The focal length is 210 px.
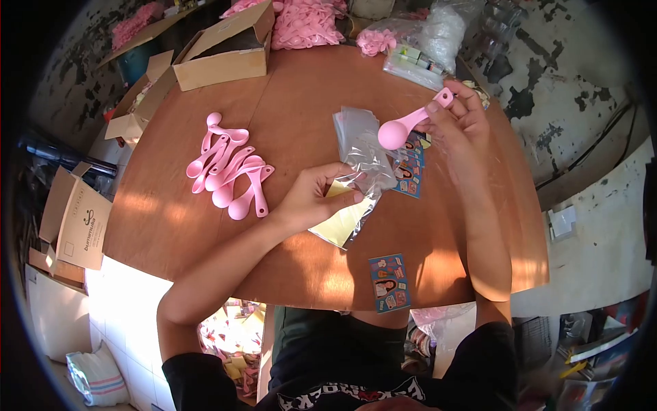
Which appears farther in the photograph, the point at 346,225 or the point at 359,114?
the point at 359,114

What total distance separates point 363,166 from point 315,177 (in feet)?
0.211

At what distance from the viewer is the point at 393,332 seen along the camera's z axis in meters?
0.428

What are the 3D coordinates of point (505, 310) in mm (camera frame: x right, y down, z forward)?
(275, 163, 237)

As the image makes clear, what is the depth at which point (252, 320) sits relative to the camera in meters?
0.770

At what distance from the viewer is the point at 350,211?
304 millimetres

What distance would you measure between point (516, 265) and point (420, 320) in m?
0.340

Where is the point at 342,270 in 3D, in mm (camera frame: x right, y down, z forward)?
(8, 91, 318)

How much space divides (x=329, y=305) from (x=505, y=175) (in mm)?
615

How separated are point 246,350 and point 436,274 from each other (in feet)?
2.961

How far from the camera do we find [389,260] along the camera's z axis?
33.5 cm

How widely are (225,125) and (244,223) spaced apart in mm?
237

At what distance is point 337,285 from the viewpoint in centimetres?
30.8

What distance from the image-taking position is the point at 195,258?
0.824ft

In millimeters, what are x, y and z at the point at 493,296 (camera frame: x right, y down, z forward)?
(257, 139, 258)

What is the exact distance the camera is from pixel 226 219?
315 mm

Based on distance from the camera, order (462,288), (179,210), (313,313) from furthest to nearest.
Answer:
1. (313,313)
2. (462,288)
3. (179,210)

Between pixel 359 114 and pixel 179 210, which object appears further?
pixel 359 114

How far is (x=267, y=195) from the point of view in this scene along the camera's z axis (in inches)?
13.52

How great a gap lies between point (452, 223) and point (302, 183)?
11.95 inches

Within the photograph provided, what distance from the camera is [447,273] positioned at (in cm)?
34.1

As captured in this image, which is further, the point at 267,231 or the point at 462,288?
the point at 462,288

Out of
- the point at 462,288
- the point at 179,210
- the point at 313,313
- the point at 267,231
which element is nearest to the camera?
the point at 267,231
